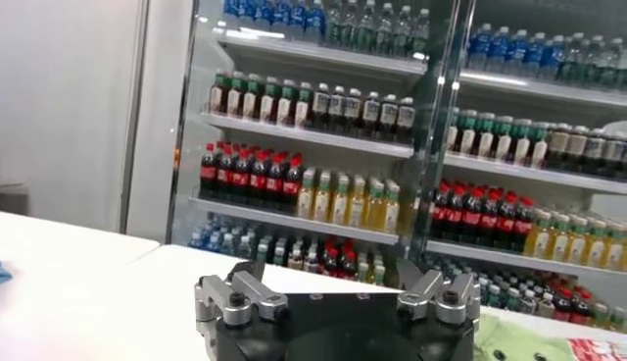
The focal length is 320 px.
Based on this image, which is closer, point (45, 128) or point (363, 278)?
point (363, 278)

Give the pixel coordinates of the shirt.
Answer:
(529, 344)

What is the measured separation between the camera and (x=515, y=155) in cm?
132.1

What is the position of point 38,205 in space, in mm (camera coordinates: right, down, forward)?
(-1762, 126, 2051)

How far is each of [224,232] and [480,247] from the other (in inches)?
43.72

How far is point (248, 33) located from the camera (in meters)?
1.33

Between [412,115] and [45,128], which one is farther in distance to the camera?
[45,128]

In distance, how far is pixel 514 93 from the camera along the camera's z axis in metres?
1.34

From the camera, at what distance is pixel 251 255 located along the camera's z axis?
1.37 m

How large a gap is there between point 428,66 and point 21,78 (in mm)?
2323

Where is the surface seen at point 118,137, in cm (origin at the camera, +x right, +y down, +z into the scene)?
(-119.4, -29.2, 195.9)

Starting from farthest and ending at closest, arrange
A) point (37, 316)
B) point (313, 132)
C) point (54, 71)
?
point (54, 71)
point (313, 132)
point (37, 316)

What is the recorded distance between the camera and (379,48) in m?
1.34

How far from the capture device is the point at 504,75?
130.4 cm

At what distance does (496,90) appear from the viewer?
4.462ft

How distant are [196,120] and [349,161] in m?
0.74

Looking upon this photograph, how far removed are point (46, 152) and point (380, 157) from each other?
80.19 inches

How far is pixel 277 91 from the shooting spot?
134.1cm
